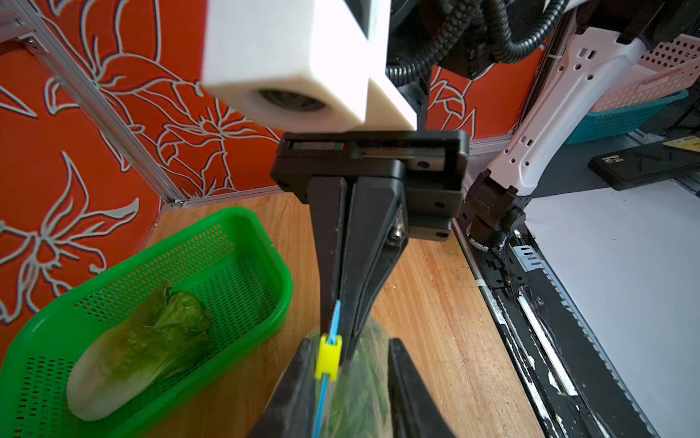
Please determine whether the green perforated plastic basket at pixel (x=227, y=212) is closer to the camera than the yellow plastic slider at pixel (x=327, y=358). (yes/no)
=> No
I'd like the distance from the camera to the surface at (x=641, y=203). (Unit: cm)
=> 51.5
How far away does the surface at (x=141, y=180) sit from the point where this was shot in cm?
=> 63.4
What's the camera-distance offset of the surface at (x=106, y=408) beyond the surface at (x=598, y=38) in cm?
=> 5.0
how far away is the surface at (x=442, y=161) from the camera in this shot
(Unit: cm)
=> 12.0
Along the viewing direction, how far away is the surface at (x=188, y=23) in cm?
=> 46.2
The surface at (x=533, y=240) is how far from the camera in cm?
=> 48.8
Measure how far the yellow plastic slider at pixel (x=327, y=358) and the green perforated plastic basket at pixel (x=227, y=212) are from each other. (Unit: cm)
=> 45.7
